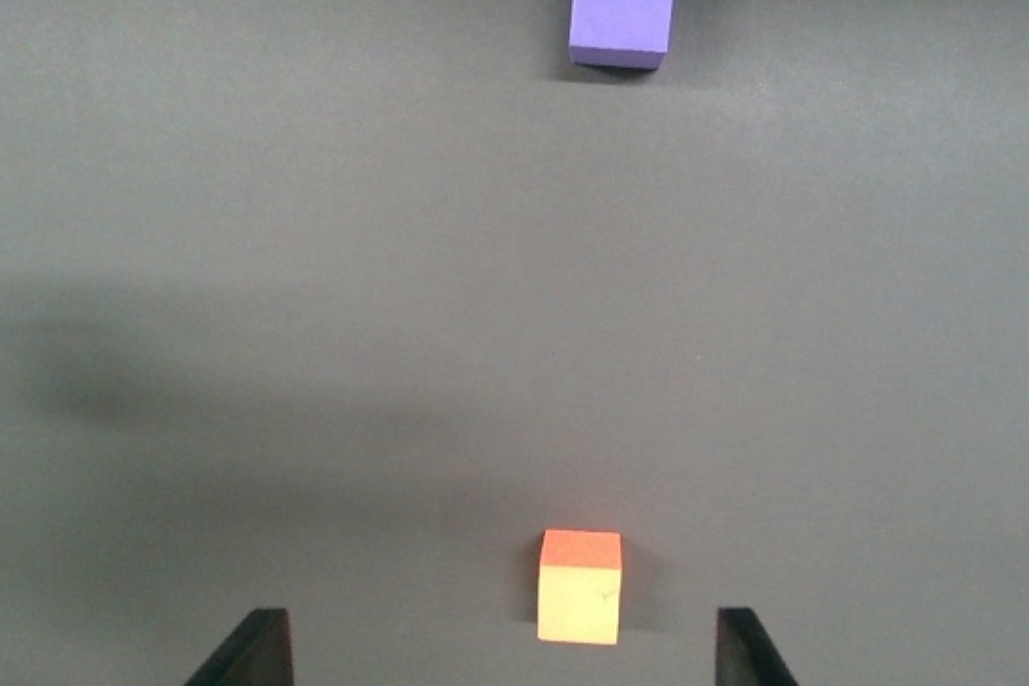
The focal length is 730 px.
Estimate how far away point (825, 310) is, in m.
0.532
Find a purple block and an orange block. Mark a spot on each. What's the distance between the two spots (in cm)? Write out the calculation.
Purple block: pixel (621, 10), depth ~ 44.8 cm
Orange block: pixel (580, 561), depth ~ 54.6 cm
Gap in the image plane ~ 36.7 cm
Depth gap = 54.6 - 44.8 = 9.8 cm
Total distance = sqrt(gap in the image plane**2 + depth gap**2) = sqrt(36.7**2 + 9.8**2) = 38.0 cm
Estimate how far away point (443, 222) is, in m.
0.540
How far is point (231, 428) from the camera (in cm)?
59.3
